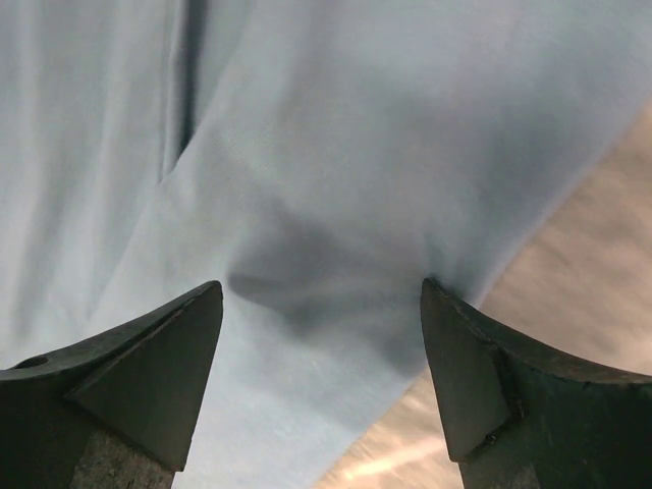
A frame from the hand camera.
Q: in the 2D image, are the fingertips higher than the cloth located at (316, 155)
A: no
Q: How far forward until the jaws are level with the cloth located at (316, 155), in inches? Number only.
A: 1.1
